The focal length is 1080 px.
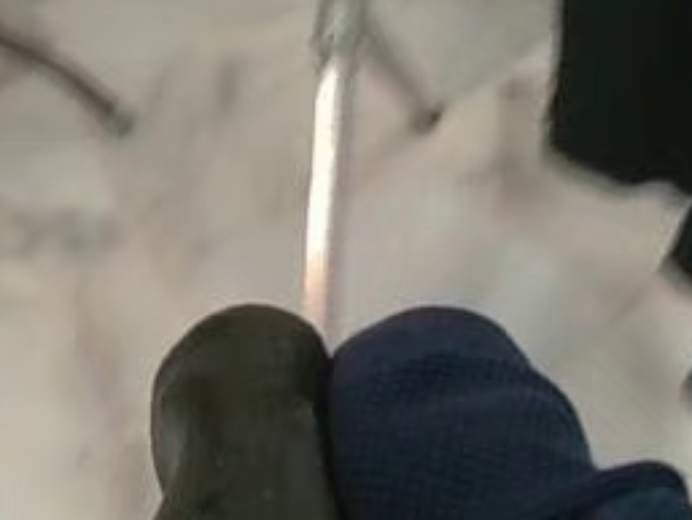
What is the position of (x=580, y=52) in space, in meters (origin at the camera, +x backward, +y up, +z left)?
(-0.768, 0.141, -0.159)

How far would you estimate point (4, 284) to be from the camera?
101.4cm

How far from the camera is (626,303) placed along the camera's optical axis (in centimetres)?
95.8

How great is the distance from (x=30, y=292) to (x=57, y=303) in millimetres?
31

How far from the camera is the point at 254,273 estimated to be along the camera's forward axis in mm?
1004

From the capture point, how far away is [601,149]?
81.0 cm

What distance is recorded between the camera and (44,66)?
3.566 feet

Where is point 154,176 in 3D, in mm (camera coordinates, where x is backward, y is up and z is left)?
(-1098, 83, 196)

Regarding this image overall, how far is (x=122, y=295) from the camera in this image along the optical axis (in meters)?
0.998

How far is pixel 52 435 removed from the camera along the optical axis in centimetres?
90.0

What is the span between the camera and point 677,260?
30.63 inches

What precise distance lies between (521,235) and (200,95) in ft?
1.271

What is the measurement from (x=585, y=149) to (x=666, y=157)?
0.075m

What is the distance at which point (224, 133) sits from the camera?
44.65 inches

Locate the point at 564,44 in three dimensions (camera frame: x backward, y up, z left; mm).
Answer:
(-785, 149, -151)

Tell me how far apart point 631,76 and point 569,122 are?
92 mm
